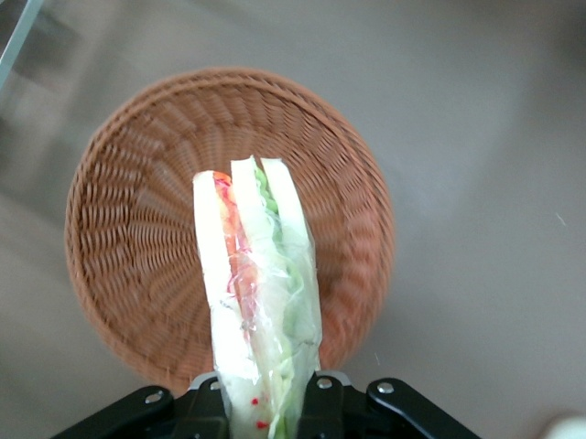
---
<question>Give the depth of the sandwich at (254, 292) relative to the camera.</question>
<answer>The camera is 0.126 metres from the sandwich at (254, 292).</answer>
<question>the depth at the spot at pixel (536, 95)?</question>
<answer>Depth: 0.333 metres.</answer>
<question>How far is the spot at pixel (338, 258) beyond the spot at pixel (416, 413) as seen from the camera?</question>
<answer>Close to 0.241 metres.</answer>
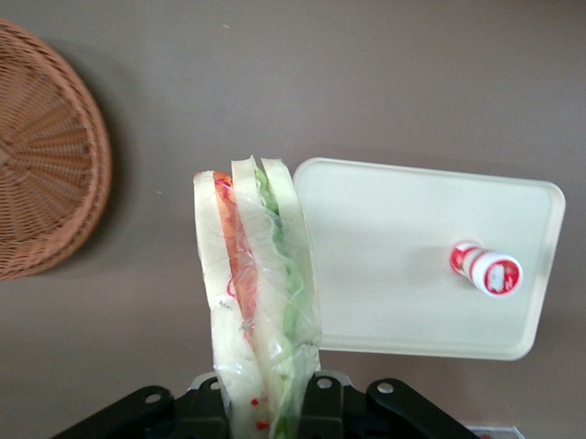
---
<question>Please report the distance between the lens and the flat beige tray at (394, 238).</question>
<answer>Looks like 0.489 metres.</answer>
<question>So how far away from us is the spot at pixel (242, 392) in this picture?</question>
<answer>About 0.110 metres from the camera.</answer>
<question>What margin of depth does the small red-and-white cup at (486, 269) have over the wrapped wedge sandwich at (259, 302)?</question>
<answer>It's 0.291 metres deeper.</answer>
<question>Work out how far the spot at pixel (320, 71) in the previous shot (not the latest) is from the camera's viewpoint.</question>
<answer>Somewhere near 0.348 metres.</answer>
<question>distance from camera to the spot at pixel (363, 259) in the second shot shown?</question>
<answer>Somewhere near 0.491 metres.</answer>
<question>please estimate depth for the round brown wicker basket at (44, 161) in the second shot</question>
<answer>Depth: 0.431 metres.</answer>
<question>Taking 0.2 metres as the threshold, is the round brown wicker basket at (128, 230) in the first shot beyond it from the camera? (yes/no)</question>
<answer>yes</answer>
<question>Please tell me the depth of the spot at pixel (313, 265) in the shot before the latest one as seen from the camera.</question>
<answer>Its depth is about 0.145 metres.</answer>
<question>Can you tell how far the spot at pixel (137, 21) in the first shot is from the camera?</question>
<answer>The camera is 0.361 metres from the spot at pixel (137, 21) in the first shot.</answer>
